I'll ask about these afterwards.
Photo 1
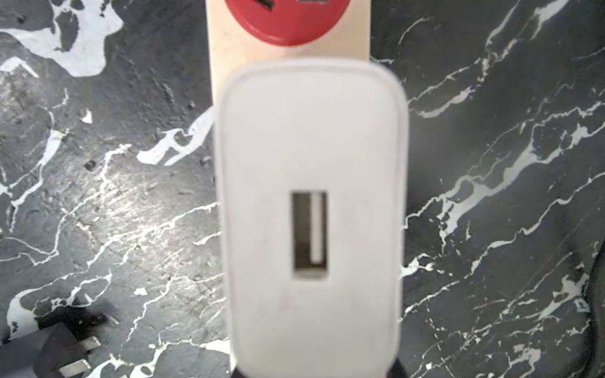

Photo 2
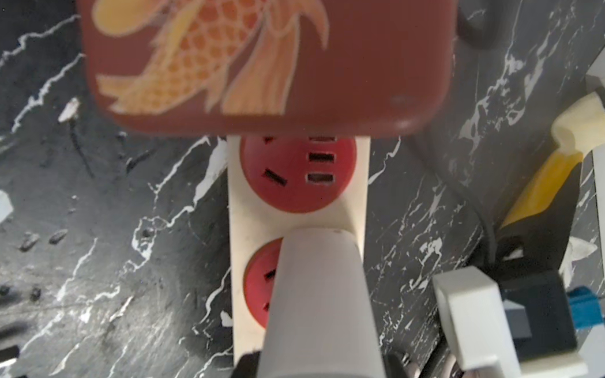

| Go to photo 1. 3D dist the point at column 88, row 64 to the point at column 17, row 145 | 45 millimetres. |
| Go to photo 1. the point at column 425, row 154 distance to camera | 185 millimetres. |
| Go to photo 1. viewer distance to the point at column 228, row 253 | 62 millimetres. |
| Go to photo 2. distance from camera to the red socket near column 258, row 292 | 133 millimetres. |
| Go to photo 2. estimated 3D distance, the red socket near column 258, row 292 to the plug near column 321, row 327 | 54 millimetres. |
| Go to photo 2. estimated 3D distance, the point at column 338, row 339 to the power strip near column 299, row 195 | 52 millimetres. |
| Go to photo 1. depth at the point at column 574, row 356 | 260 millimetres. |
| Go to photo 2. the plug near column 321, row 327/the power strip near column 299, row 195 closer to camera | The plug. |
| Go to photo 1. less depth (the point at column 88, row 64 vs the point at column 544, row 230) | The point at column 88, row 64. |
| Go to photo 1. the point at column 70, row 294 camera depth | 199 millimetres. |
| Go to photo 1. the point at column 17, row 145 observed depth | 165 millimetres. |
